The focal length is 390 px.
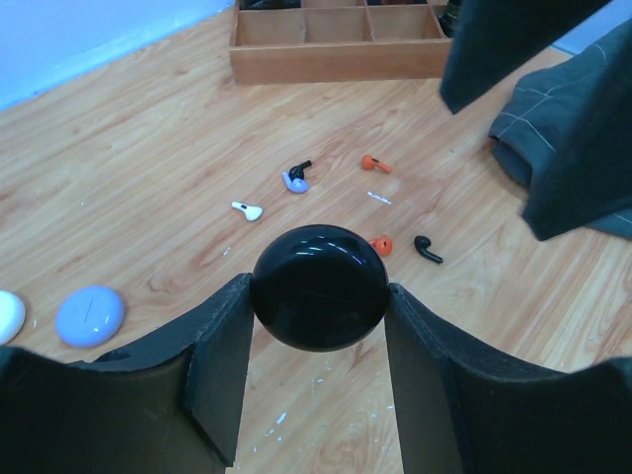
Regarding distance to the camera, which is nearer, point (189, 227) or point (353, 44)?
point (189, 227)

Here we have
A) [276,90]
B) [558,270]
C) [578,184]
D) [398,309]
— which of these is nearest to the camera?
[578,184]

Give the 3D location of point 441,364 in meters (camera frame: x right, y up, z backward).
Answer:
(0.023, -0.024, -0.075)

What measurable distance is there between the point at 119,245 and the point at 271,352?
0.584ft

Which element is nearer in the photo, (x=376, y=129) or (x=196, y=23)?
(x=376, y=129)

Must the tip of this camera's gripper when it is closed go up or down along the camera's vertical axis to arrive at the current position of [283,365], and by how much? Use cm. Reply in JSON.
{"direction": "down", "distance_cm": 7.8}

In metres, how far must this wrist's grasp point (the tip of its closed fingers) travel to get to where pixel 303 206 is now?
0.238

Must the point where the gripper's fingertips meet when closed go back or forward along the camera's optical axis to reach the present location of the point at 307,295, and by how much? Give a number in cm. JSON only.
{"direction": "back", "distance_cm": 2.1}

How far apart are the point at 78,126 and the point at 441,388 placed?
51.0 centimetres

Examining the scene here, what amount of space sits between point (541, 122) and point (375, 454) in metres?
0.329

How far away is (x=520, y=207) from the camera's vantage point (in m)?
0.380

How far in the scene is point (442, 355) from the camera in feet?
0.259

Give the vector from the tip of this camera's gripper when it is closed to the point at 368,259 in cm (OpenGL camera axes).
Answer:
(1.6, 1.2, 2.2)

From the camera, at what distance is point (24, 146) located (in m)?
0.429

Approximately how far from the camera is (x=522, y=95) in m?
0.409

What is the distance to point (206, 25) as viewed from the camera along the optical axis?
1.865ft

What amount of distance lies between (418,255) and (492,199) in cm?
10.5

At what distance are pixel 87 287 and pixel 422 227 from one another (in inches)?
11.67

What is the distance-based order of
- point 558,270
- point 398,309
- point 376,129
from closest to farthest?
point 398,309
point 558,270
point 376,129

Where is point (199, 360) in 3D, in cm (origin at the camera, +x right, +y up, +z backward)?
(-2.7, -2.6, -8.4)

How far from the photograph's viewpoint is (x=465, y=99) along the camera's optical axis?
156 millimetres

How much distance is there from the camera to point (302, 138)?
43.4cm

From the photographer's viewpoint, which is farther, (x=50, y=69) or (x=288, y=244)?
(x=50, y=69)

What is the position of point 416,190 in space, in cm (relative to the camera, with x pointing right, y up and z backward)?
(9.6, 5.1, -39.3)

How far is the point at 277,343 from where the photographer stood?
0.306 metres

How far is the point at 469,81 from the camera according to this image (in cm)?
15.1

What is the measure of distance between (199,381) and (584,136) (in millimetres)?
98
